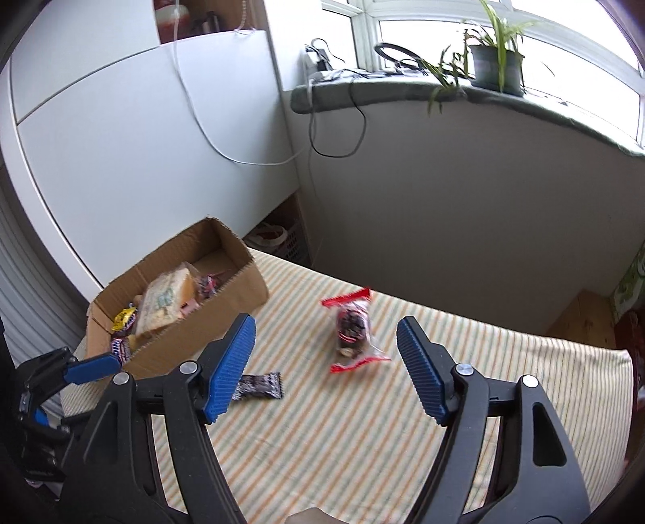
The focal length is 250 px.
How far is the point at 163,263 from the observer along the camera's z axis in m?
0.333

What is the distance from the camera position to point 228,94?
1.496 feet

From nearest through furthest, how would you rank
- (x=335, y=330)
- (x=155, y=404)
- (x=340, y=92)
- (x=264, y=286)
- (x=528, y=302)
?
(x=155, y=404) < (x=335, y=330) < (x=264, y=286) < (x=340, y=92) < (x=528, y=302)

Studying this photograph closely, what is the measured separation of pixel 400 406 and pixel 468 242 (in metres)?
0.519

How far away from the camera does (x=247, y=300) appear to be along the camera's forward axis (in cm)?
27.0

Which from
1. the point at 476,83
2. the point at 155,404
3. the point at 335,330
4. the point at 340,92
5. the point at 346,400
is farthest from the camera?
the point at 340,92

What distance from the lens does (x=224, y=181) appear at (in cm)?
53.7

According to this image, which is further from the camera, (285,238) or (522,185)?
(285,238)

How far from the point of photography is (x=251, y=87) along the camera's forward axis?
0.500m

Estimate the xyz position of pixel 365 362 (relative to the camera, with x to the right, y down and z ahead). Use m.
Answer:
(0.037, 0.099, 0.208)

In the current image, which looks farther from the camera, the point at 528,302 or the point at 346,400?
the point at 528,302

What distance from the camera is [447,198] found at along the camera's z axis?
0.533 metres

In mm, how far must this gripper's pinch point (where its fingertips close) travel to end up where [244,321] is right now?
45

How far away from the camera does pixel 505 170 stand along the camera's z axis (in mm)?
411

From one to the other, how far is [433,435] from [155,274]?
1.376 feet

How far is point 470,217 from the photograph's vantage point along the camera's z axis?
52.8 centimetres

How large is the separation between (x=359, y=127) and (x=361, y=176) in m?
0.134

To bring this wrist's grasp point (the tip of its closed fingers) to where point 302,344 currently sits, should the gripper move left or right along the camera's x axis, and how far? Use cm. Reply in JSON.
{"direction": "left", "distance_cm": 2.4}

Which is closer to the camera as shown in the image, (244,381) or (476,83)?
(244,381)

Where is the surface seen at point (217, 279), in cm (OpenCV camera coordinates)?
(-15.2, 3.6, 33.2)

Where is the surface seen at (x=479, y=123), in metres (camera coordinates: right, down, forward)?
(0.320, -0.269, 0.385)

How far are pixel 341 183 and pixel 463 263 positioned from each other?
411 mm

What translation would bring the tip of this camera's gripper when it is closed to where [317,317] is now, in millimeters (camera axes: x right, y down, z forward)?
(-9, 34, 141)

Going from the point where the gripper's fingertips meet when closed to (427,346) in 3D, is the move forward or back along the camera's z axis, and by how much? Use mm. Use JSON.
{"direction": "back", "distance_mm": 43}

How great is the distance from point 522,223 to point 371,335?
51.2 cm

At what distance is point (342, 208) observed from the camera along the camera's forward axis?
73.2cm

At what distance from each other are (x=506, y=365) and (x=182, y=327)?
332 millimetres
